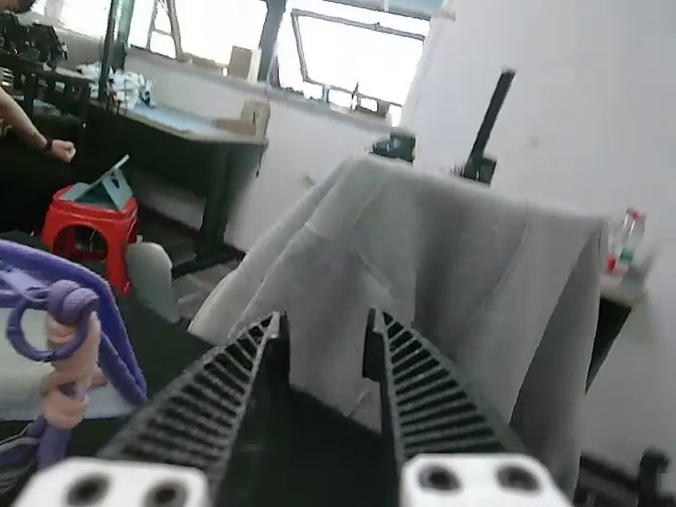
Query: Tell me the distance from the viewpoint to point (600,387).
Result: ~1.76 meters
Query: Give me the range from the camera to point (200,286).
Result: ~2.30 meters
Query: Please tell me the depth of point (206,98) as seen from the camera.
Result: ~2.88 meters
Query: Give me the depth of point (139,174).
Result: ~2.89 meters
Query: What's the length of the vector from point (646,191) to point (600,387)?
Result: ~0.73 meters
Query: I'd like to know the distance between point (200,286) and point (139,174).
Result: ~1.01 meters
